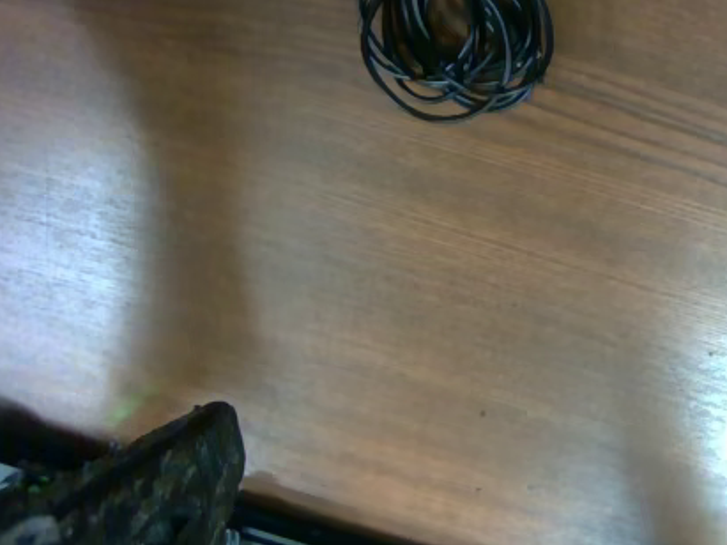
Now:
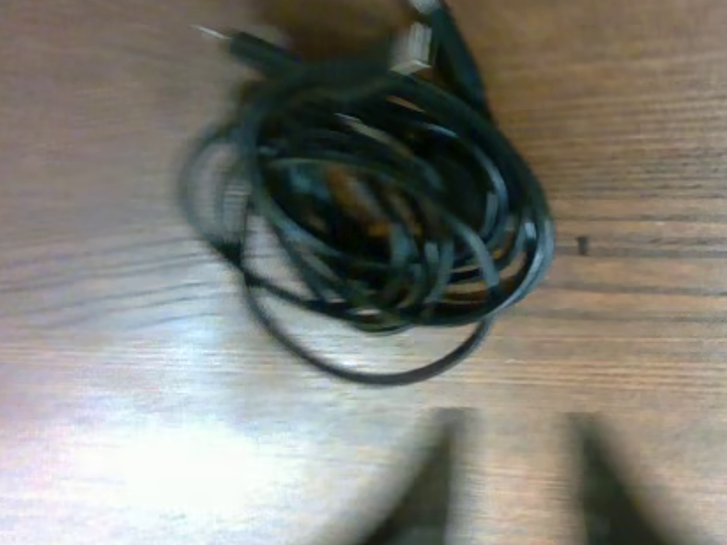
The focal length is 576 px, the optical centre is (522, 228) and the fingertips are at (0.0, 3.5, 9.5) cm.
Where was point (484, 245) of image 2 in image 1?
[511, 56]
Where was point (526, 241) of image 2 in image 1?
[531, 65]
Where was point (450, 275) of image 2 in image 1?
[481, 68]
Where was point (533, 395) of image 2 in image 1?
[478, 167]
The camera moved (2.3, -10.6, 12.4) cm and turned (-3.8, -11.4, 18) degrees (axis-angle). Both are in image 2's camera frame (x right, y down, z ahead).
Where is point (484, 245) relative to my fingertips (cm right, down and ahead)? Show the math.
In image 1: (511, 56)
Lens distortion: small
Without the rotation = (511, 56) rotated by (3.8, 11.4, -18) degrees = (565, 7)
Parallax in y = 7 − 245 = -238 px
Pixels from centre = 7 − 228 = -221 px
Depth = (focal length × move down − pixels from centre × move ahead) ÷ parallax = (576 × (-10.6) − (-221) × 12.4) ÷ (-238) = (-6105.6 − (-2740.4)) ÷ (-238) = -3365.2 ÷ (-238) = 14.1 cm
Right of the camera = (x − centre x) × depth ÷ focal length = (484 − 522) × 14.1 ÷ 576 = -0.9 cm
Down from the camera = (y − centre y) × depth ÷ focal length = (245 − 228) × 14.1 ÷ 576 = 0.4 cm
From the fingertips = (right, down, depth) − fingertips = (-0.9, 0.4, 14.1) − (0.0, 3.5, 9.5) = (-0.9, -3.1, 4.6) cm
If I closed now, would that point be between the fingertips? no
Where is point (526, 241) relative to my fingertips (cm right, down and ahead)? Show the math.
In image 1: (531, 65)
Lens distortion: small
Without the rotation = (531, 65) rotated by (3.8, 11.4, -18) degrees = (588, 8)
Parallax in y = 8 − 241 = -233 px
Pixels from centre = 8 − 228 = -220 px
Depth = (focal length × move down − pixels from centre × move ahead) ÷ parallax = (576 × (-10.6) − (-220) × 12.4) ÷ (-233) = (-6105.6 − (-2728)) ÷ (-233) = -3377.6 ÷ (-233) = 14.5 cm
Right of the camera = (x − centre x) × depth ÷ focal length = (526 − 522) × 14.5 ÷ 576 = 0.1 cm
Down from the camera = (y − centre y) × depth ÷ focal length = (241 − 228) × 14.5 ÷ 576 = 0.3 cm
From the fingertips = (right, down, depth) − fingertips = (0.1, 0.3, 14.5) − (0.0, 3.5, 9.5) = (0.1, -3.2, 5.0) cm
If I closed now, would that point be between the fingertips? no
